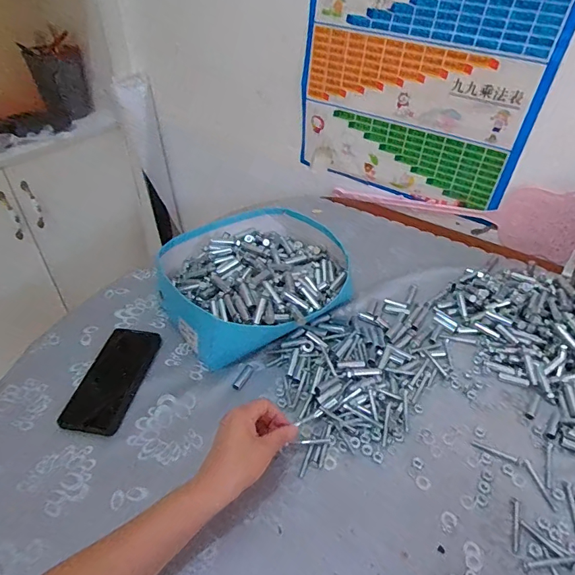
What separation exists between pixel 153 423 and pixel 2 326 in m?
1.126

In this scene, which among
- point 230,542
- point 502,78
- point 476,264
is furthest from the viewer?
point 476,264

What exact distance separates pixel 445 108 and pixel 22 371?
83.1 centimetres

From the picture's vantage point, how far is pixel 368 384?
0.558 metres

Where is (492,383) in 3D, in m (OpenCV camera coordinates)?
(0.288, 0.135, 0.584)

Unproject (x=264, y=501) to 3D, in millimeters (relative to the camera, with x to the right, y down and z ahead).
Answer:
(-26, 238, 462)

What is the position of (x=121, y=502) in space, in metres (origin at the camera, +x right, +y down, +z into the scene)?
(-0.184, 0.238, 0.461)

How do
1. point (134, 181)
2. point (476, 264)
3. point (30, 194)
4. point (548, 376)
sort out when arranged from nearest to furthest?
point (548, 376) → point (476, 264) → point (30, 194) → point (134, 181)

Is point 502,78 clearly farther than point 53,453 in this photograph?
Yes

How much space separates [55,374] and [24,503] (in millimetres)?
175

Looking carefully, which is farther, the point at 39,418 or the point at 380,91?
the point at 380,91

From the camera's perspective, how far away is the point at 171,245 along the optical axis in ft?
2.254

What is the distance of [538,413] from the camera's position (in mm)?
547

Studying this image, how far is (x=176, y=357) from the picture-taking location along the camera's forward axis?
0.620m

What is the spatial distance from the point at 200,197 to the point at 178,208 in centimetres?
8.6

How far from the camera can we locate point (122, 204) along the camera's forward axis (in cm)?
135.6

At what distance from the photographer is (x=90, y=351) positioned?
2.012 ft

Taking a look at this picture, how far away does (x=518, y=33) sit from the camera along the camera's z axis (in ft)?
2.167

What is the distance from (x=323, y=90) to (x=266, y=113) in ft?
1.944

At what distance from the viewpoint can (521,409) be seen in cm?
55.2

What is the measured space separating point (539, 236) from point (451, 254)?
0.175 meters

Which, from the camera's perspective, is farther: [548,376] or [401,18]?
[401,18]

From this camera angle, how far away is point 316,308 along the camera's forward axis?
594 mm
